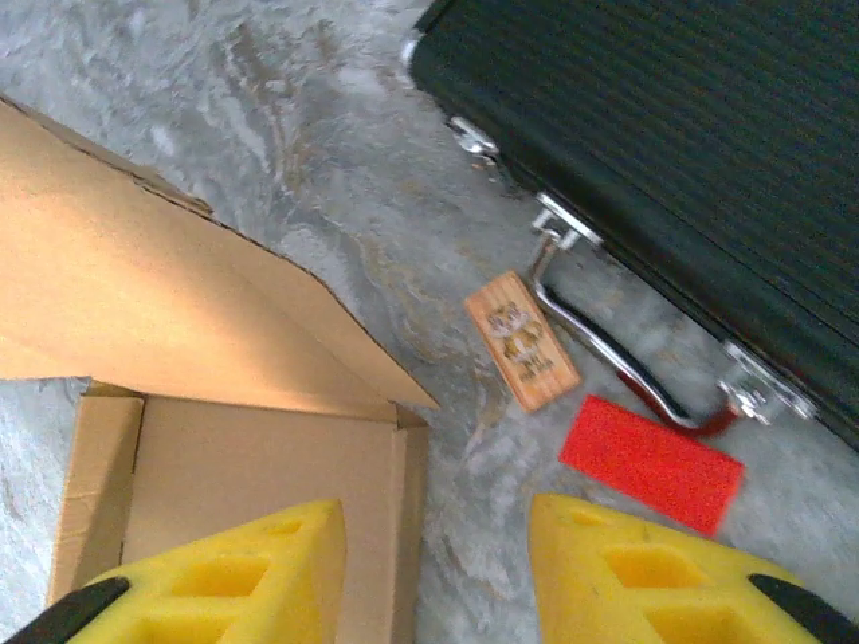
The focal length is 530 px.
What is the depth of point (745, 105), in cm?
16.6
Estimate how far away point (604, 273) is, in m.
0.24
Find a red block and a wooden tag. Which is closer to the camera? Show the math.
Red block: pixel (651, 463), depth: about 19.3 cm
Wooden tag: pixel (522, 341), depth: about 23.4 cm
Comparison: 19.3 < 23.4
Closer: red block
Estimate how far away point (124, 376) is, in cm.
28.2
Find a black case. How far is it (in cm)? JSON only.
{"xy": [698, 161], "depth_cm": 17.0}
